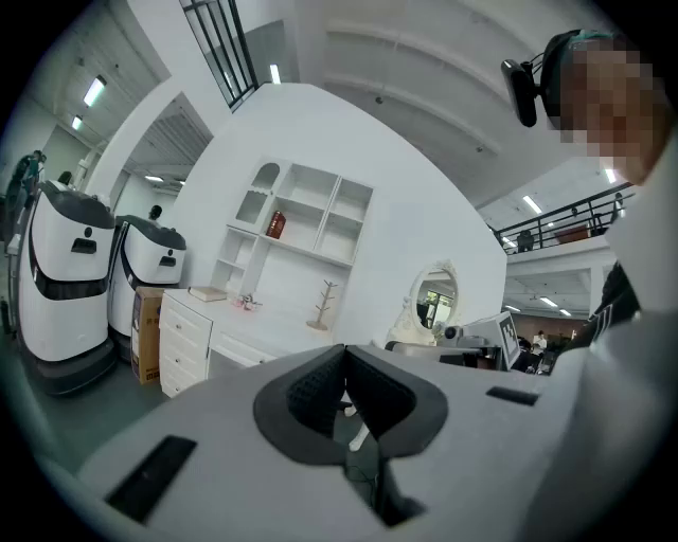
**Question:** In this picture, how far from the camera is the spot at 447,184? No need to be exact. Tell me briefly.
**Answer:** The estimated depth of the spot at 447,184 from the camera is 148 centimeters.

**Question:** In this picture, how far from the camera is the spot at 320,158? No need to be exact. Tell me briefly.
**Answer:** The estimated depth of the spot at 320,158 from the camera is 138 centimeters.

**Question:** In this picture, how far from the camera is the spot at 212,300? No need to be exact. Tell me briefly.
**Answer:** The estimated depth of the spot at 212,300 from the camera is 82 centimeters.

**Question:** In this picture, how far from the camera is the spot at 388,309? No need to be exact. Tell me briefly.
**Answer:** The estimated depth of the spot at 388,309 from the camera is 131 centimeters.

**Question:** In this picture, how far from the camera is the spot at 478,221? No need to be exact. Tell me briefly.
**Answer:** The estimated depth of the spot at 478,221 from the camera is 148 centimeters.

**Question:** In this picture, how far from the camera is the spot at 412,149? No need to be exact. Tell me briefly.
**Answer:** The estimated depth of the spot at 412,149 from the camera is 149 centimeters.

